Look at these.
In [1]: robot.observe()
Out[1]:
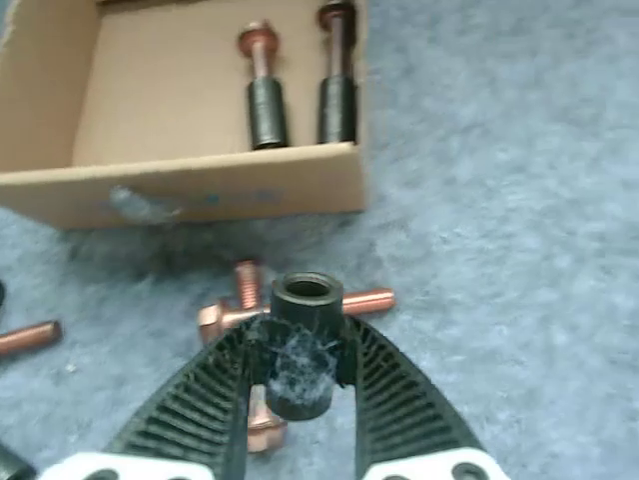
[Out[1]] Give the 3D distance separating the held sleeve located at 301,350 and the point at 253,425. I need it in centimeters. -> 7.0 cm.
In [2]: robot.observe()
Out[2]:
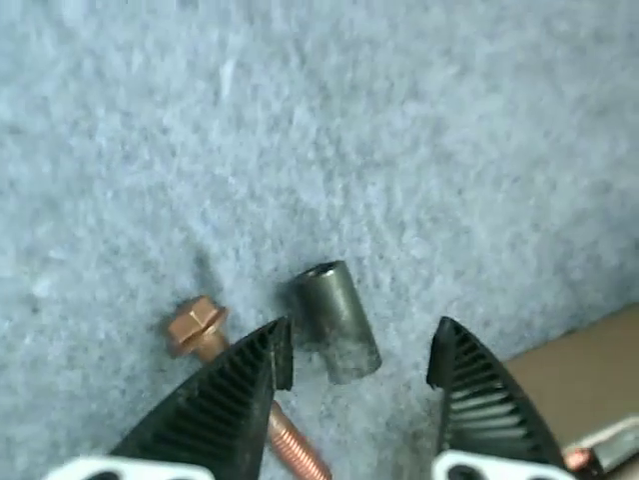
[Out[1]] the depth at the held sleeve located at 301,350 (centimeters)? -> 10.9 cm.
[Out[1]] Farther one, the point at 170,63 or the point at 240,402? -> The point at 170,63.
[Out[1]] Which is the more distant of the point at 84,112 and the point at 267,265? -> The point at 84,112.
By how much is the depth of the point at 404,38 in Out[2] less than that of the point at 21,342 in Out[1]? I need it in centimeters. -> 5.3 cm.
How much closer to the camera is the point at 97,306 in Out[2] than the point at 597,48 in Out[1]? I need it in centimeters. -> 6.3 cm.
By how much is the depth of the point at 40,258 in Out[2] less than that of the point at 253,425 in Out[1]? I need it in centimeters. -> 3.1 cm.
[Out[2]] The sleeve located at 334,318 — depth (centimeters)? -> 13.1 cm.
